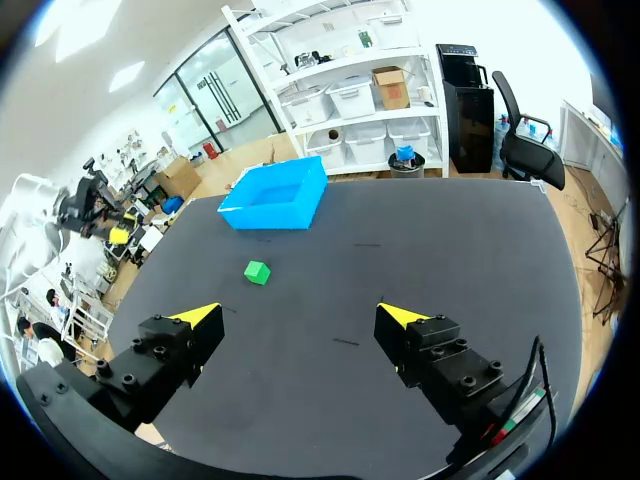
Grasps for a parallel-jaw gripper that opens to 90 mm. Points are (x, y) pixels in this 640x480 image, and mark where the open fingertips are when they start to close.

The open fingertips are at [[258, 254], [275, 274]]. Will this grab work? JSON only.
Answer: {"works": false, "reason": "slips"}

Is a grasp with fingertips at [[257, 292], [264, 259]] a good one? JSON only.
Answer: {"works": true}

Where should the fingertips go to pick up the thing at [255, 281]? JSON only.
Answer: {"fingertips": [[250, 293], [268, 258]]}

